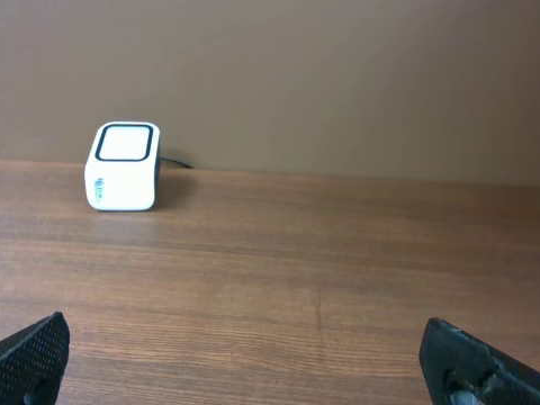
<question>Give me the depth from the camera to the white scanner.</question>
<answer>47.9 cm</answer>
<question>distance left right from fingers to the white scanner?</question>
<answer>16.5 cm left</answer>
